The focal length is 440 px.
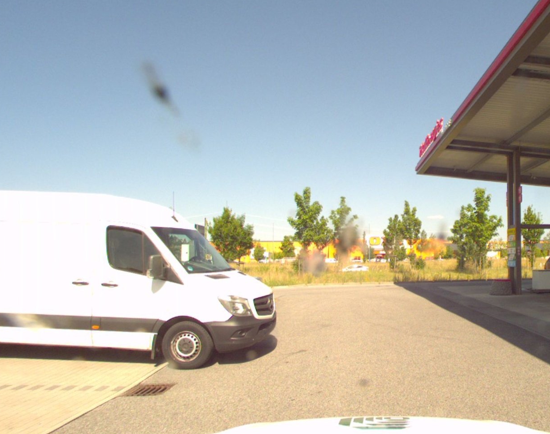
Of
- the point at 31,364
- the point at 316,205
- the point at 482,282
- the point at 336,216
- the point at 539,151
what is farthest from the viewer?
the point at 336,216

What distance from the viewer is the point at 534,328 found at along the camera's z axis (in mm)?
7991

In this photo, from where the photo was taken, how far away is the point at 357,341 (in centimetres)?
781

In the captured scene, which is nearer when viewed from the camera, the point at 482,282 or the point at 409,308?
the point at 409,308

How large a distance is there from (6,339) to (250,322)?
12.0 ft

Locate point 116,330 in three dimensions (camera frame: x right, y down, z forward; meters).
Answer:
(-2.24, 1.68, 6.99)

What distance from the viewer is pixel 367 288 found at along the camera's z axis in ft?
73.0

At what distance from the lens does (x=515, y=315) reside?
9.89 meters

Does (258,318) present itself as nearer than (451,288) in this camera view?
Yes

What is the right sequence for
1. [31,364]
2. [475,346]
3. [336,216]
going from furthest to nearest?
[336,216]
[31,364]
[475,346]

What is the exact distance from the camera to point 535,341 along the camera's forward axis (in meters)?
6.67

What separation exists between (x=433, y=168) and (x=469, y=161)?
225 centimetres

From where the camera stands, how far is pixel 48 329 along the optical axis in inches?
282

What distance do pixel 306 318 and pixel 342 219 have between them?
23252mm

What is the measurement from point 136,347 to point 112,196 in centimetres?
236

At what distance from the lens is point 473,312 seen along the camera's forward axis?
1075 centimetres

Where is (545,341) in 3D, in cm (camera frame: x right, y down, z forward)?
(467, 213, 661)

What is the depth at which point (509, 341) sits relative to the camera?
22.3 ft

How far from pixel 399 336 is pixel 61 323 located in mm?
5542

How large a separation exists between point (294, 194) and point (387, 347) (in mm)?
23988

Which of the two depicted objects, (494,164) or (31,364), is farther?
(494,164)

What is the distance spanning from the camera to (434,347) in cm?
684

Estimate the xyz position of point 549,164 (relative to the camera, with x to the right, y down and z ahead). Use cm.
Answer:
(1265, -248, 1816)
